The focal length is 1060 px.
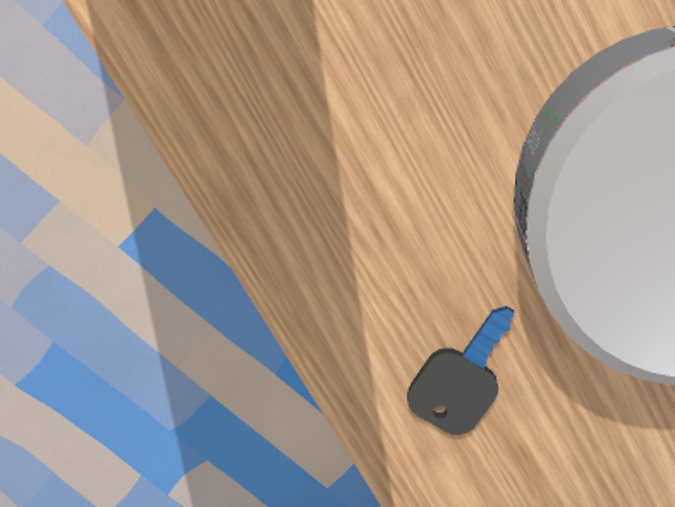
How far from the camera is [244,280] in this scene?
0.946 feet

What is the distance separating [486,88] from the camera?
26.8 centimetres

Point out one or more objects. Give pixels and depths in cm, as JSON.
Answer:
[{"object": "key", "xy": [459, 380], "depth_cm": 29.1}]

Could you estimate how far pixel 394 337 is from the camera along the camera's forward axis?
292 mm

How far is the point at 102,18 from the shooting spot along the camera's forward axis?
0.267 metres

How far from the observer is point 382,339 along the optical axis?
0.292m

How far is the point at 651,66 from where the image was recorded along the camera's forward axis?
23.2 centimetres
